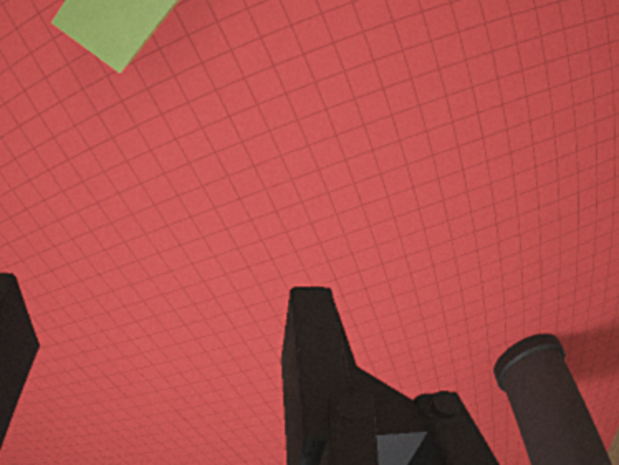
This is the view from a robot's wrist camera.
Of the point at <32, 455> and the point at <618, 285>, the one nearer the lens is the point at <618, 285>.
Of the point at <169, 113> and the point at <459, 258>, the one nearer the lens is the point at <169, 113>.
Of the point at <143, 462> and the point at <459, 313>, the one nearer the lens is the point at <459, 313>.
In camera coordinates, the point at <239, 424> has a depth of 54.4 centimeters.
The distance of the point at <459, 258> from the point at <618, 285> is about 22.6 centimeters.
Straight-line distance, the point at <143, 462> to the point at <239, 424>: 19.1 centimeters.
